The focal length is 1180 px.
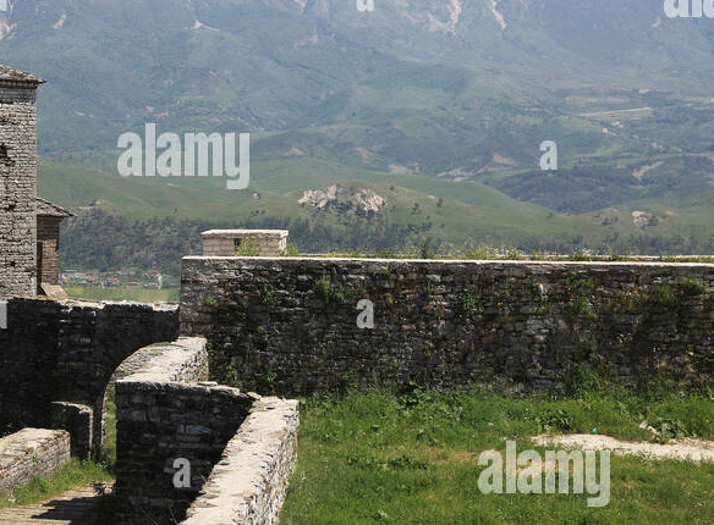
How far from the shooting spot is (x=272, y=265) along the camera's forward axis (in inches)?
726

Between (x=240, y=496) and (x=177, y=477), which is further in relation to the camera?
(x=177, y=477)

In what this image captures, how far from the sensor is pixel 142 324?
24033 millimetres

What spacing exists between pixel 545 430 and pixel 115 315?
11050 millimetres

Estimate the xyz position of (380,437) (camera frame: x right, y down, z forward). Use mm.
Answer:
(298, 2376, 16408)

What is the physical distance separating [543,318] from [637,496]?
447 centimetres

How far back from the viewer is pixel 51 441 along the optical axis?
2152cm

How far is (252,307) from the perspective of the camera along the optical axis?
18.4 meters

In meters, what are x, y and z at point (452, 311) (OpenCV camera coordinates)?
(1.40, 0.73, 18.11)

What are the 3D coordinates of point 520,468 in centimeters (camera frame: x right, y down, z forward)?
(192, 247, 1479)

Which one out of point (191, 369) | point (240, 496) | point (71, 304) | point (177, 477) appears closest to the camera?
point (240, 496)

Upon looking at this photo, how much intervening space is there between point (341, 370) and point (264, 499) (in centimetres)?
691

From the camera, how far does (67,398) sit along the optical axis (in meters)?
24.9

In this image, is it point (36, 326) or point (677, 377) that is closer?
point (677, 377)

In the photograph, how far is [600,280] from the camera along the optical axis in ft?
59.0

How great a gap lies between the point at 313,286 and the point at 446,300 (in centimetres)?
201

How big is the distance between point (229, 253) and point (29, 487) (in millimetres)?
5325

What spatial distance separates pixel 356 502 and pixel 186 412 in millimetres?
2239

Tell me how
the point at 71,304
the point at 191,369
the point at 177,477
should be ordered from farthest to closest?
the point at 71,304 > the point at 191,369 > the point at 177,477

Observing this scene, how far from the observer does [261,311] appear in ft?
60.2

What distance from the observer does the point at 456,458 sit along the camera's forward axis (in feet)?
50.7

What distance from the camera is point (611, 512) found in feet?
43.7

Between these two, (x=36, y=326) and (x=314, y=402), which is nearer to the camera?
(x=314, y=402)
